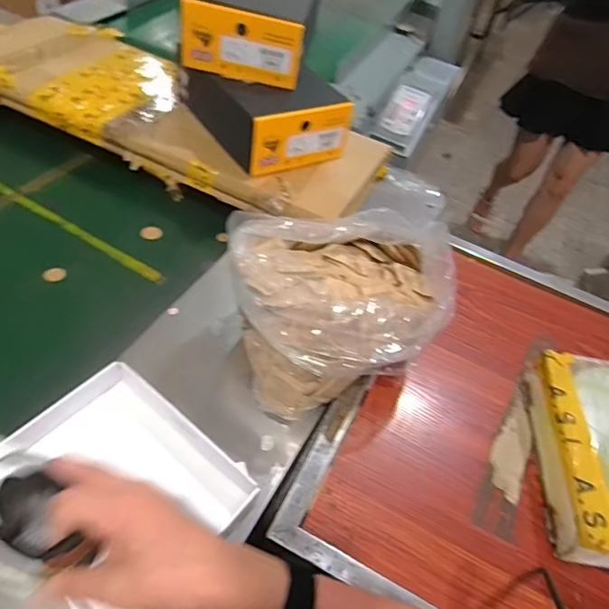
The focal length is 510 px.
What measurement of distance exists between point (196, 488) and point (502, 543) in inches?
13.72

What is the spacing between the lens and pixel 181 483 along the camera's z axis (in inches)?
22.66

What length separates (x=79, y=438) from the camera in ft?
1.987

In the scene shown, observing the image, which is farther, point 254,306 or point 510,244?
point 510,244

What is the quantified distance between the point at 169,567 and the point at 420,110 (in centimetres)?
123.0

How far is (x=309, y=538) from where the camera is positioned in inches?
21.09

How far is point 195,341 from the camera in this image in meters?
0.707

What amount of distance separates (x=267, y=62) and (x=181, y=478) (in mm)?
678

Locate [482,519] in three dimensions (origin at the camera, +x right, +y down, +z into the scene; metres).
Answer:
(0.209, 0.253, 0.599)

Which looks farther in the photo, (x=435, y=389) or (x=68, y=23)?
(x=68, y=23)

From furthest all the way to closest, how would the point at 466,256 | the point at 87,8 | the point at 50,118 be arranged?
the point at 87,8, the point at 50,118, the point at 466,256

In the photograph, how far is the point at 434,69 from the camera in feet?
4.718

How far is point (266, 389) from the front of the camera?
63.8cm

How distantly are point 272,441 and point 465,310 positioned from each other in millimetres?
364

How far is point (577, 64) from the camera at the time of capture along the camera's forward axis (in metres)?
1.448

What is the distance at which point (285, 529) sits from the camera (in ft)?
1.764

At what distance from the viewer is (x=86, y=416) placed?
0.615m

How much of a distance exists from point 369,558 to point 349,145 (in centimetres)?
73.2

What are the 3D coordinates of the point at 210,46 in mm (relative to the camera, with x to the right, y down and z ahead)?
(-161, -439, 869)

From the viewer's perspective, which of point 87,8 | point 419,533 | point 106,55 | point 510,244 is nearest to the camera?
point 419,533

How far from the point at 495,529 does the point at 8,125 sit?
1.229 meters

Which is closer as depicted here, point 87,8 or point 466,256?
point 466,256

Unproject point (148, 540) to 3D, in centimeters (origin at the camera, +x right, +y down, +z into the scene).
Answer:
(-10.2, 15.4, 33.2)
